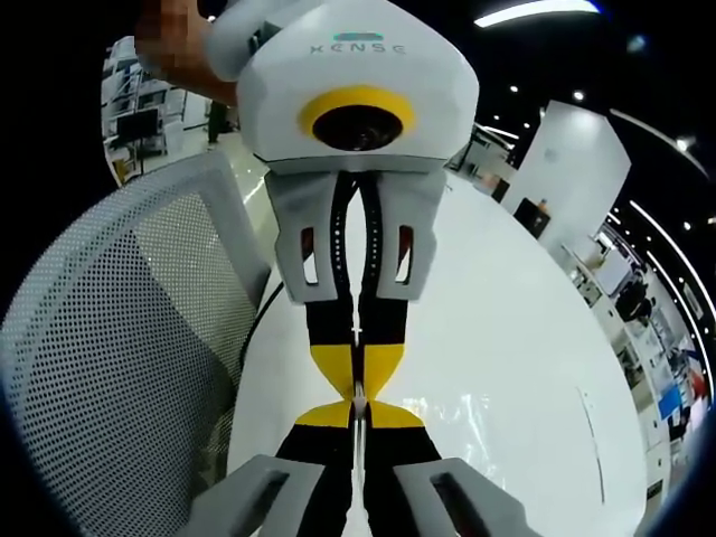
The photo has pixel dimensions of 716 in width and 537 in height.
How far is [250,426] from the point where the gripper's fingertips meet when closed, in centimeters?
11.8

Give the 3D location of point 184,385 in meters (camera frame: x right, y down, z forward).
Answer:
(-0.140, 0.079, 0.142)

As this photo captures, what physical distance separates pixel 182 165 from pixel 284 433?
0.842ft

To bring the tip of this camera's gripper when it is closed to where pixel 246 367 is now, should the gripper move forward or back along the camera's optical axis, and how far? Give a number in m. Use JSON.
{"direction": "forward", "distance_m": 0.064}

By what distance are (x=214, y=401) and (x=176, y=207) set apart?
18.0cm

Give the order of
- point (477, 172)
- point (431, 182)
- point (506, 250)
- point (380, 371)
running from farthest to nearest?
point (477, 172) → point (506, 250) → point (380, 371) → point (431, 182)

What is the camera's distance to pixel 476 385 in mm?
251

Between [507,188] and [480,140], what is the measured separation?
2.586 m

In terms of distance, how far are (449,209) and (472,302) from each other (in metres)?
0.476

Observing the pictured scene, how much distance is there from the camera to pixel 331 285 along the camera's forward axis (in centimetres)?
12.3

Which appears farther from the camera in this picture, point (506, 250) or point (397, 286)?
point (506, 250)

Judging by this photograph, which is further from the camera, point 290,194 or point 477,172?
point 477,172

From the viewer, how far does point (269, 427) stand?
0.160 metres

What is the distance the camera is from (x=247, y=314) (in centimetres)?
25.5

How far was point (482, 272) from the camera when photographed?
475 millimetres

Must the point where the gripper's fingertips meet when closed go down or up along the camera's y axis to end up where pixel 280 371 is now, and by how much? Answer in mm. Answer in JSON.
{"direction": "down", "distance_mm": 22}

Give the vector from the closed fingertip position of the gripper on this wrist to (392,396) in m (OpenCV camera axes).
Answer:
(0.023, 0.052, 0.087)

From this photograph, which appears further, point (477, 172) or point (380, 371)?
point (477, 172)

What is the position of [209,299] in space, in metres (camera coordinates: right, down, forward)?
(-0.145, 0.011, 0.201)

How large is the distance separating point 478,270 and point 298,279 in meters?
0.462

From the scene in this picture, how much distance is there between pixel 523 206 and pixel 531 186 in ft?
1.302

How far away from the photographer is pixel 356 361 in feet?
0.435

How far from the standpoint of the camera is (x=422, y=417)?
20.5 cm

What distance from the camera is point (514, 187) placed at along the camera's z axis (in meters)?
2.416

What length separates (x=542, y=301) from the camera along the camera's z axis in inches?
19.59

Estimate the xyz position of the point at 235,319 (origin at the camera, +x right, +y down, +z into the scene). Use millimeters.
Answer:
(-132, 34, 233)

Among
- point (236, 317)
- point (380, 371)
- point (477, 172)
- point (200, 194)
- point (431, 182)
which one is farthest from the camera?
point (477, 172)
